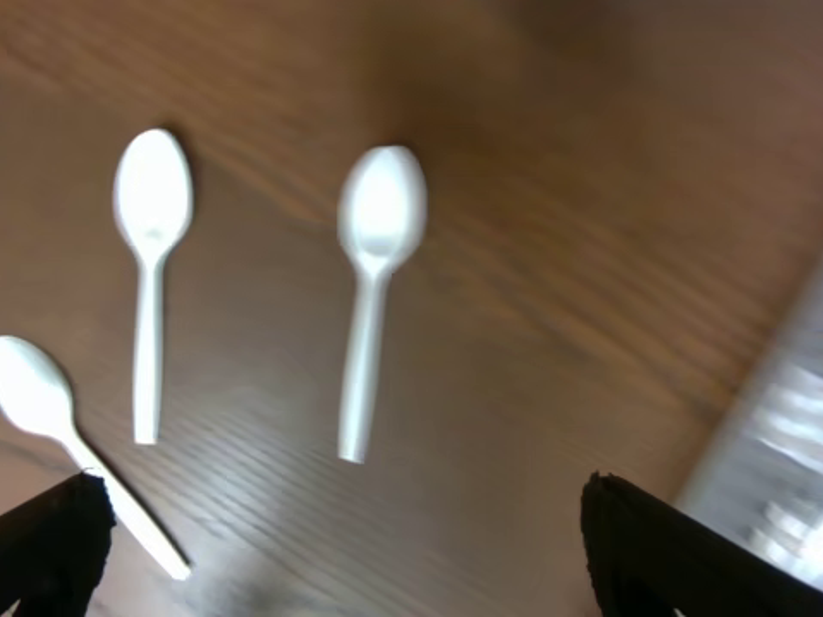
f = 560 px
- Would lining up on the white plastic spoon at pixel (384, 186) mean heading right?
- Yes.
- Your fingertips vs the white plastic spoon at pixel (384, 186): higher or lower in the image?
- Lower.
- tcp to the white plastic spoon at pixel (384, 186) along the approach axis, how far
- About 0.227 m.
